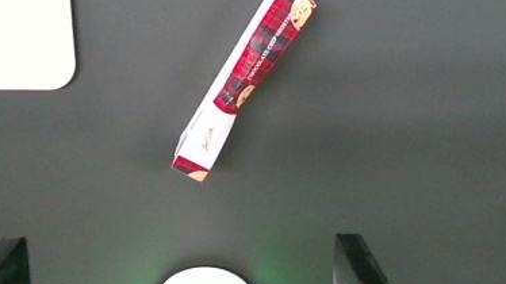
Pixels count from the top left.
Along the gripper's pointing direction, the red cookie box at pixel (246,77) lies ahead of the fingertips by 15 inches.
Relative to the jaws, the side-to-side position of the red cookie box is 2 inches to the right.
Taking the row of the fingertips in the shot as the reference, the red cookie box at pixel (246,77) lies above it.
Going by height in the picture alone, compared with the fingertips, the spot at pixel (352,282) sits lower.
